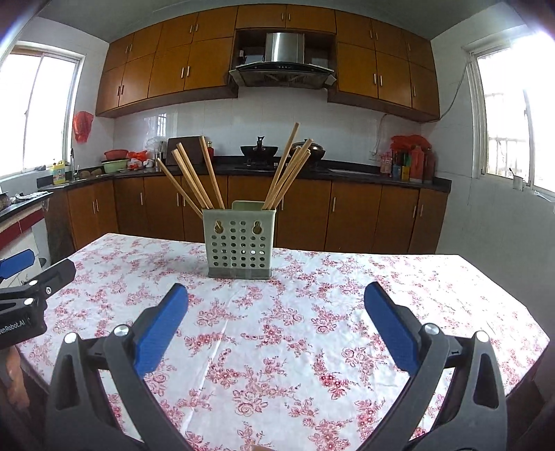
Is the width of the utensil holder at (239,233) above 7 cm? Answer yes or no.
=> Yes.
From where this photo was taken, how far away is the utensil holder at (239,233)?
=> About 38.3 cm.
